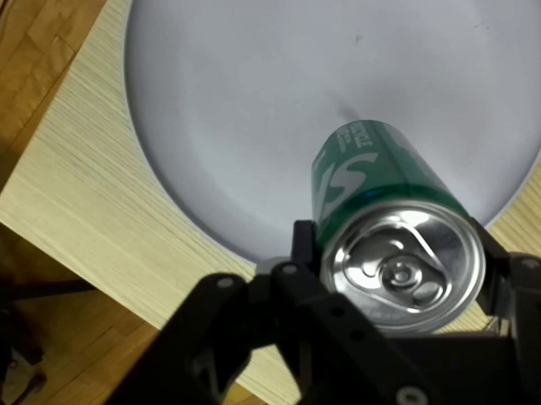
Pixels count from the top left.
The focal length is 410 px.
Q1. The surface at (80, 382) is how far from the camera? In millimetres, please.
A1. I'd estimate 1678 mm.

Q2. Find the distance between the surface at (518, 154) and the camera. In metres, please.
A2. 0.245 m, roughly.

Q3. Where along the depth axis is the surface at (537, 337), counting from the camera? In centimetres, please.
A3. Close to 7.8 cm.

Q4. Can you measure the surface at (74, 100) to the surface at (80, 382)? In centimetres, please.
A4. About 168.4 cm.

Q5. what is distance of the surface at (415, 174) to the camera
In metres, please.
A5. 0.145 m or so.

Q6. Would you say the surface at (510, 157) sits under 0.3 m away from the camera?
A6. Yes

